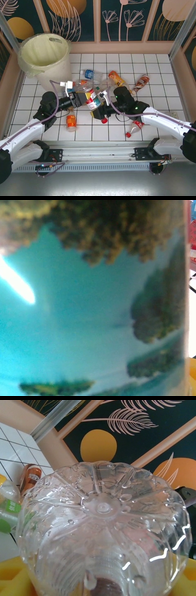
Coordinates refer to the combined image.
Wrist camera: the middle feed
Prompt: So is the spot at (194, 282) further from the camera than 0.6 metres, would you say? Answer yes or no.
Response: No

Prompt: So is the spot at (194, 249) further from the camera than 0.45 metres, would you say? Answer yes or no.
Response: No

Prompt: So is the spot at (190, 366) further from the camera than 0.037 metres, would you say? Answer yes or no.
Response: Yes

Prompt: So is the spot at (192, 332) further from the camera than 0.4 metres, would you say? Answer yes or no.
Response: No

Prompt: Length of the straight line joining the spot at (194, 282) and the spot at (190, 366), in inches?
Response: Somewhere around 9.2 inches.

